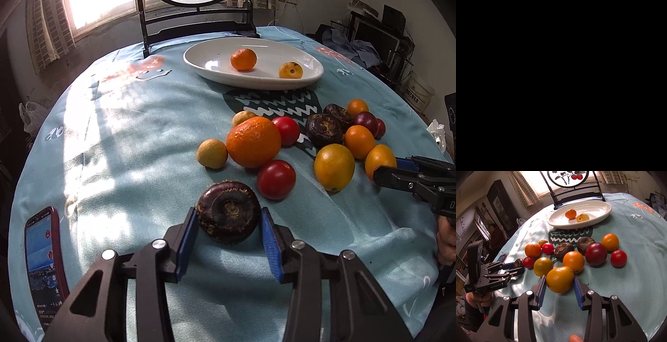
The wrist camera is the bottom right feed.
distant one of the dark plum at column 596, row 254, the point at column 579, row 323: the dark plum at column 596, row 254
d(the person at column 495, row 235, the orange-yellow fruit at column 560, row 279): 79.7 inches
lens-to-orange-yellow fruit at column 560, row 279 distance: 4.1 inches
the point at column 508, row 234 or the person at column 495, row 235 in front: the person at column 495, row 235
